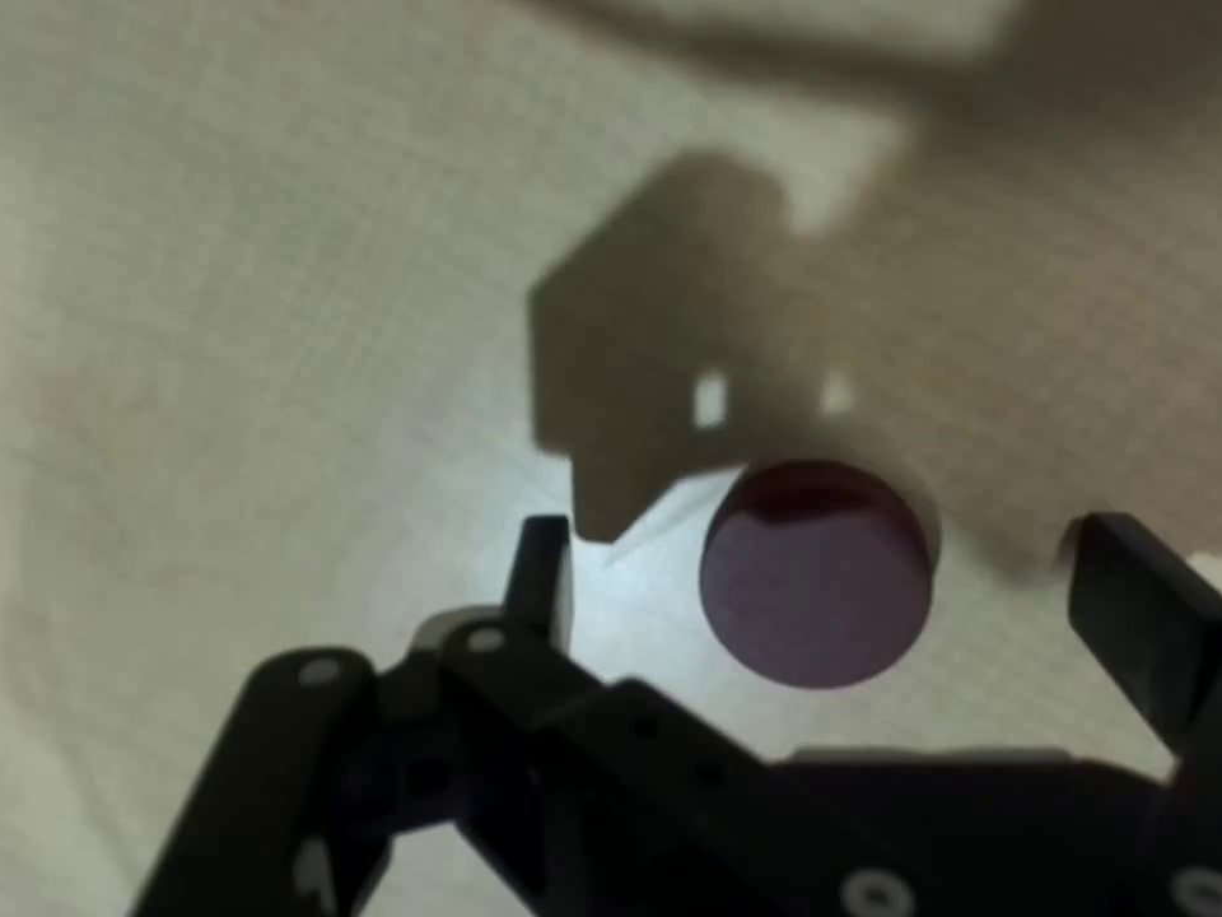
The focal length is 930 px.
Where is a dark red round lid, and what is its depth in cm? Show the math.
Position in the image: (819, 568)
Opposite edges: (700, 575), (932, 575)
Size in the image = 932 − 700 = 232 px
Physical size ≈ 4.0 cm
Distance from the camera = focal length × physical size / size in the image = 930 × 4.0 / 232 = 16.0 cm
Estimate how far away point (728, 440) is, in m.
0.166
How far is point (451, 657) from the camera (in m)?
0.111
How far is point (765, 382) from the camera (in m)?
0.162
